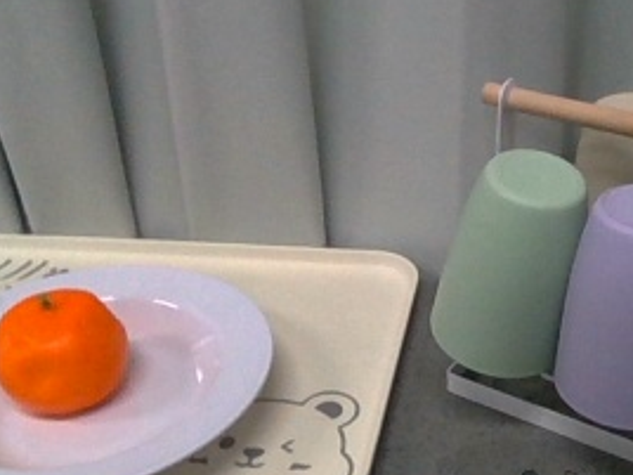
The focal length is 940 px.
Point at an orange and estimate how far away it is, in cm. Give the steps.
Position in the image: (60, 350)
Endpoints: (61, 289), (61, 414)
Apparent size = 414 - 289 = 125 px
Actual size: about 7.4 cm
Depth = focal length * actual size / apparent size = 940 * 7.4 / 125 = 55.6 cm
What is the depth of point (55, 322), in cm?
53.6
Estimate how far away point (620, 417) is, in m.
0.465
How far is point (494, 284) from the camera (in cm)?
48.1
